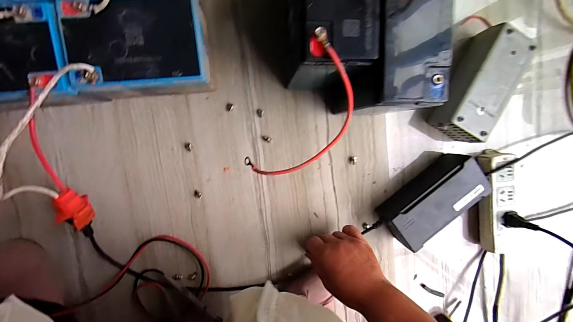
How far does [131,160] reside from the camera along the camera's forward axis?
40.6 cm

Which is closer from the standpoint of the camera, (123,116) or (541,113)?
(123,116)

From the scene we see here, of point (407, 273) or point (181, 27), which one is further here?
point (407, 273)

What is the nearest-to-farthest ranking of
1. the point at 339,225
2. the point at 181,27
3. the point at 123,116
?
the point at 181,27, the point at 123,116, the point at 339,225

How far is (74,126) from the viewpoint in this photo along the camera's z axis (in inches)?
15.40

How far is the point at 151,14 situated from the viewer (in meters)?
0.297

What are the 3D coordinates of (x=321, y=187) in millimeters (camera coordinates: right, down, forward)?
(60, 45, 444)

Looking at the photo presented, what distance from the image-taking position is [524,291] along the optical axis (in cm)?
49.6

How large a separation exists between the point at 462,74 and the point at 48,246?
0.706m

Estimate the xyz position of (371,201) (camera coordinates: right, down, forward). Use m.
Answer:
(0.148, 0.071, 0.454)

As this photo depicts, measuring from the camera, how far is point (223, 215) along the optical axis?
0.430 meters

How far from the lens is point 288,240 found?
0.447 metres

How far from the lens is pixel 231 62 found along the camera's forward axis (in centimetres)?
40.6

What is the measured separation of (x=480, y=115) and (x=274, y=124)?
31.8 cm

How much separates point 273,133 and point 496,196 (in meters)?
0.392

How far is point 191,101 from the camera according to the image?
0.405 m

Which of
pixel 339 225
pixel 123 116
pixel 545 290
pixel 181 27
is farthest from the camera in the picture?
pixel 545 290

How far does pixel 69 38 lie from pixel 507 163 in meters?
0.642

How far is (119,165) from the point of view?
15.89 inches

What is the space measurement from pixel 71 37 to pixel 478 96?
0.546 meters

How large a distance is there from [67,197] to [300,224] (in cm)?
32.9

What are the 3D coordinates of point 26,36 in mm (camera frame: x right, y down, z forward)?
(-284, -136, 285)
